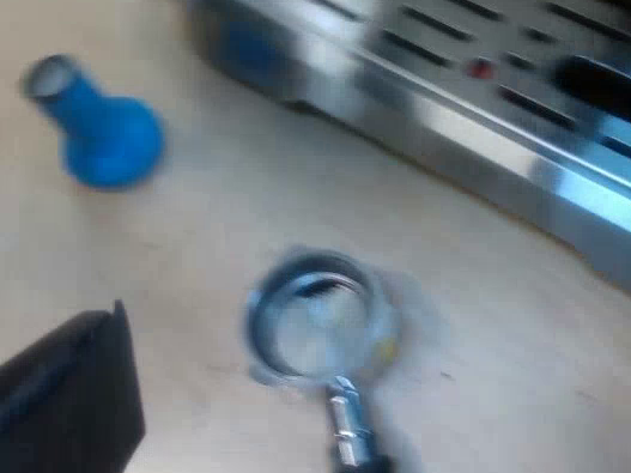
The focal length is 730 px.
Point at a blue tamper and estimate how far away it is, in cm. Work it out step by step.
Pixel: (103, 134)
Edge pixels: (23, 88), (155, 168)
Apparent size = √((155 - 23)² + (168 - 88)²) = 154 px
Real size ≈ 7.5 cm
Depth = focal length × real size / apparent size = 730 × 7.5 / 154 = 35.6 cm
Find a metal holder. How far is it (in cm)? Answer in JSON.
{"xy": [322, 320], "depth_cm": 33.5}
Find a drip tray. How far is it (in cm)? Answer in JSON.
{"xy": [539, 110], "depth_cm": 30.4}
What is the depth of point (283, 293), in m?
0.323
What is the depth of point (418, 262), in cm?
34.1
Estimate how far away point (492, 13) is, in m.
0.326
